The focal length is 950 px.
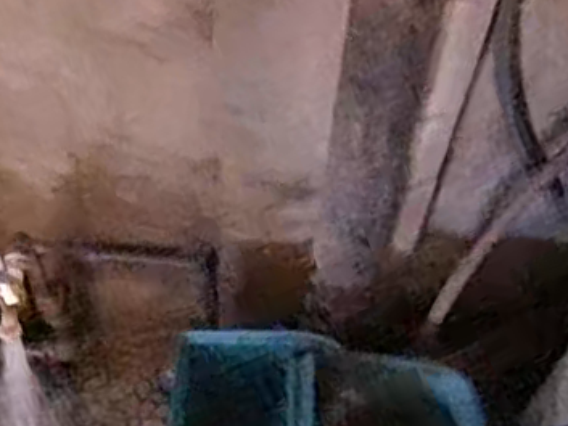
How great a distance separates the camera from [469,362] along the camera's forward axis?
53.37 inches

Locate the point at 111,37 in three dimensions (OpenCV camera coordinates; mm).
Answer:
(-194, -195, 1074)

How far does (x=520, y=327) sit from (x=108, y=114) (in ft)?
2.128

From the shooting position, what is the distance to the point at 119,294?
1.484 m

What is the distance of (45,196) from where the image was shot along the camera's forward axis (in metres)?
1.308

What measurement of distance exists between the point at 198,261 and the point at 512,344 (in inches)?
18.48

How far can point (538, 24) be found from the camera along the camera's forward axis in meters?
1.094

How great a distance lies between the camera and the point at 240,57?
3.552ft

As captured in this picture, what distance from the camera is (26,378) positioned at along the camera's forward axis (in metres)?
1.162

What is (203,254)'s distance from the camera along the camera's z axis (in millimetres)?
1393

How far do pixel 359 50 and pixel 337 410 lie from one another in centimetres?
45.9

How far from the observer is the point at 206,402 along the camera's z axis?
1122mm

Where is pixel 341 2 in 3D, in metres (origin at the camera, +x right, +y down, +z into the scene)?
(0.056, -0.208, 0.971)

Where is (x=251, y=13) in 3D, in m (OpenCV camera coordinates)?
(-0.035, -0.208, 1.021)

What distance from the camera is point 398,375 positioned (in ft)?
4.013
